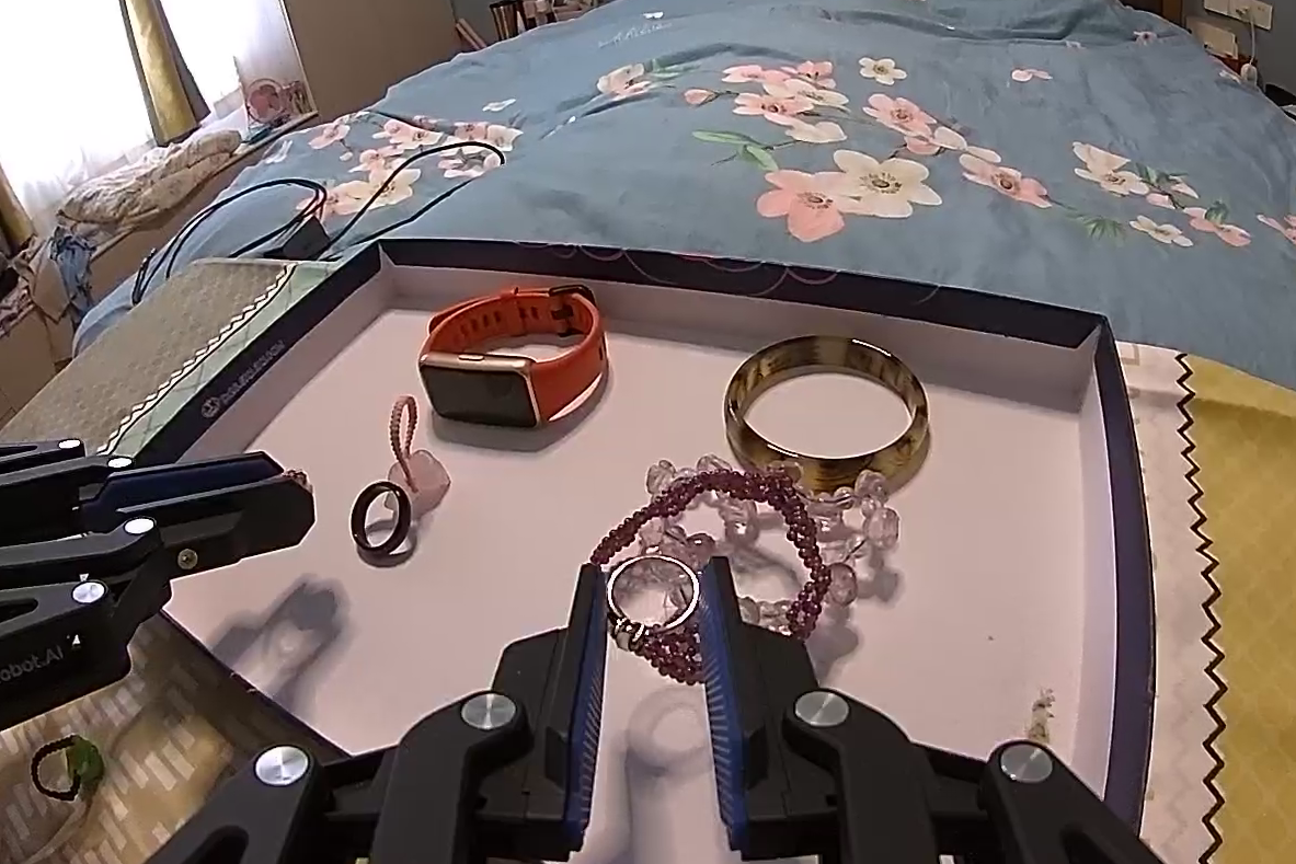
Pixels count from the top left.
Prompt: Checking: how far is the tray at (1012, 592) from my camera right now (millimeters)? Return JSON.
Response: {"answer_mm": 146}

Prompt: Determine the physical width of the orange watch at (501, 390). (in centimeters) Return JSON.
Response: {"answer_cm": 6.2}

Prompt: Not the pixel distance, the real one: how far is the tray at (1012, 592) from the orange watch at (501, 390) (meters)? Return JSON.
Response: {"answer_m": 0.158}

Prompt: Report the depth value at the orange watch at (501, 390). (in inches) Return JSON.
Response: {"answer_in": 8.1}

